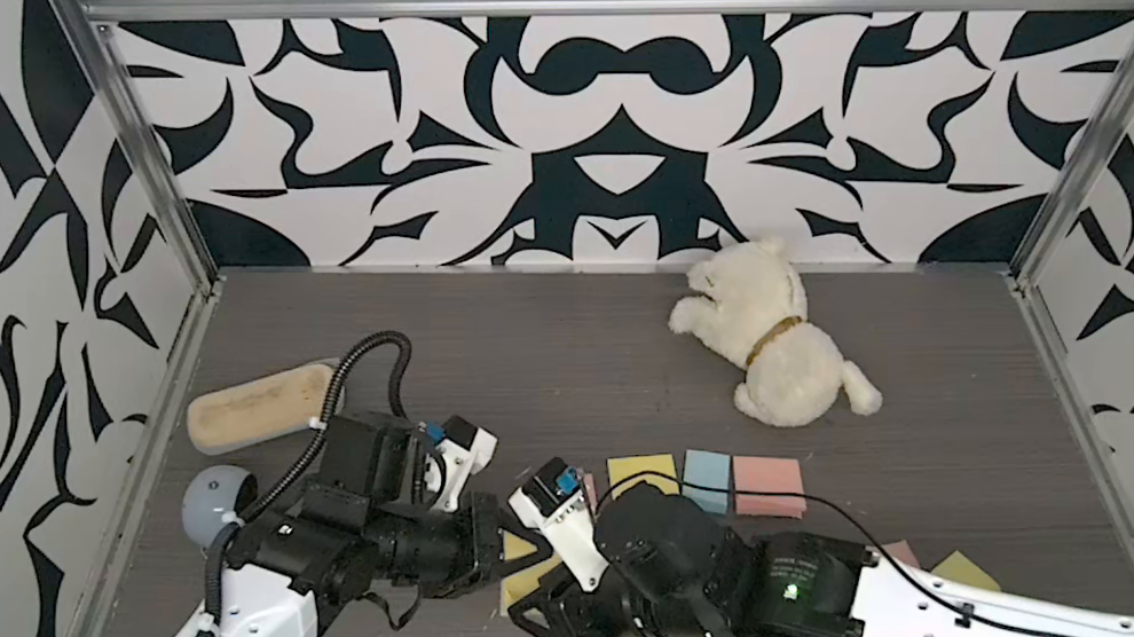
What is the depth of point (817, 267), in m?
1.266
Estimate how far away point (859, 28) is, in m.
0.998
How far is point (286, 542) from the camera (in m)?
0.582
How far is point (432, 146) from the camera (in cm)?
109.3
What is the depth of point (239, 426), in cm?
101.2
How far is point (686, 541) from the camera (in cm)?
52.6
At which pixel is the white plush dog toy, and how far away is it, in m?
(748, 304), 1.054 m
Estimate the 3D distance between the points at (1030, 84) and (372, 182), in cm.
82.5
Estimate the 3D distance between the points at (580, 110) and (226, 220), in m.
0.516
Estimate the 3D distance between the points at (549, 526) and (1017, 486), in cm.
65.7
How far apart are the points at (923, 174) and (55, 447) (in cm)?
108.4
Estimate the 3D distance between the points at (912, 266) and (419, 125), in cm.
72.4
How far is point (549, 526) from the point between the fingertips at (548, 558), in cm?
14.3
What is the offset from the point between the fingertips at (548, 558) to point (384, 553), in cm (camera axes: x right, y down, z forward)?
-12.0, -2.8, -10.6
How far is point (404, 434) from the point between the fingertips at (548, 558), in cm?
19.3
